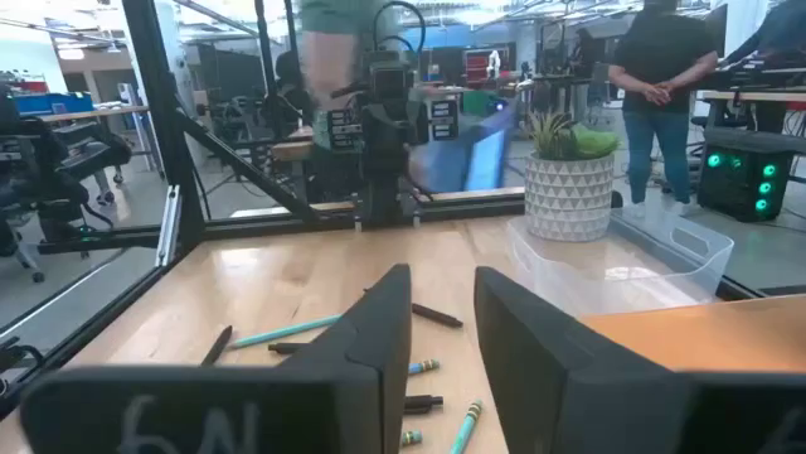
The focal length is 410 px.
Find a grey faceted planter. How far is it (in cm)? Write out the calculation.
Location: (569, 184)
Edge pixels: (525, 197), (611, 197)
Size in the image = 611 - 525 = 86 px
True size ≈ 12.8 cm
Depth = focal length × true size / size in the image = 410 × 12.8 / 86 = 61.0 cm
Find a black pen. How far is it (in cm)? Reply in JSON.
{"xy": [222, 341], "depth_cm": 43.1}
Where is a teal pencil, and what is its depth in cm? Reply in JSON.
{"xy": [265, 338], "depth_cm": 43.4}
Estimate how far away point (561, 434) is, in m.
0.062
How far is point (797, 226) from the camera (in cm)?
242.7
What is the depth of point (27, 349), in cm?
40.7
